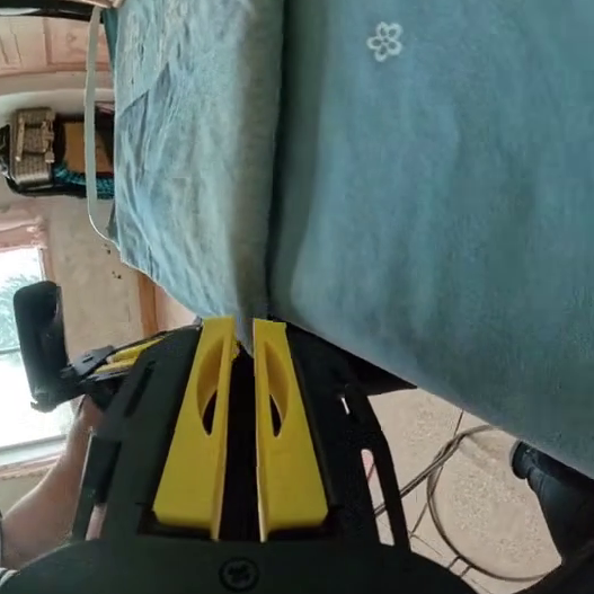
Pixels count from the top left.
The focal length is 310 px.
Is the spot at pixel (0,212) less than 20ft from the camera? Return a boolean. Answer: True
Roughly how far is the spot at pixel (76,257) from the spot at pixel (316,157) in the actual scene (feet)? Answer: ~14.3ft
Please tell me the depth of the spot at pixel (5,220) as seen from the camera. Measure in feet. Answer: Somewhere near 8.8ft.
